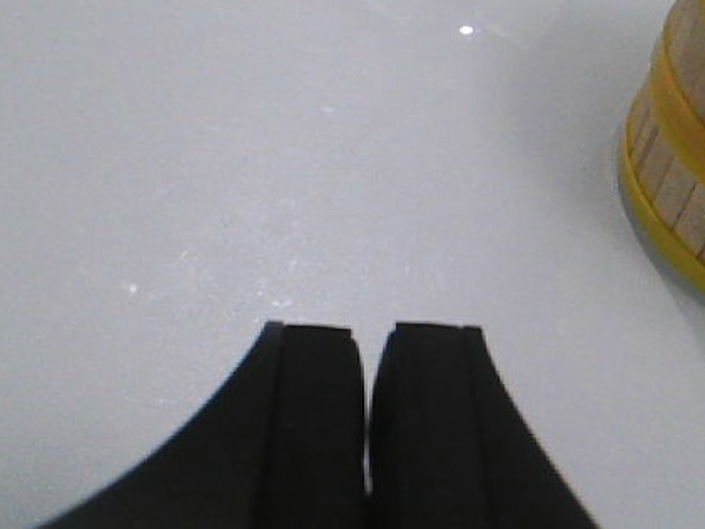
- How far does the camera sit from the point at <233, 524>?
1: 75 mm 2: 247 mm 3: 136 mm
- 1: 75 mm
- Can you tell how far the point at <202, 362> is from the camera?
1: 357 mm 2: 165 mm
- 1: 357 mm
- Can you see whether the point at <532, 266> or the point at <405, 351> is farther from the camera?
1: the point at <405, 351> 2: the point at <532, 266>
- 2: the point at <532, 266>
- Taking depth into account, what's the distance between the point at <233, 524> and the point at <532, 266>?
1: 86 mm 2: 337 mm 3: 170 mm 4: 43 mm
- 2: 337 mm
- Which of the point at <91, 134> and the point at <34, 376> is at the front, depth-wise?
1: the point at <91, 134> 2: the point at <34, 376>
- 2: the point at <34, 376>
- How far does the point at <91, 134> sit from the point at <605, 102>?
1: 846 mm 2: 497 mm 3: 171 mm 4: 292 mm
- 4: 292 mm
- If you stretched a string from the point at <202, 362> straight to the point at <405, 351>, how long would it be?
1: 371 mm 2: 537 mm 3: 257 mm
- 3: 257 mm
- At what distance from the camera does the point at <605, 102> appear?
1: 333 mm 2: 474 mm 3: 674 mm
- 2: 474 mm
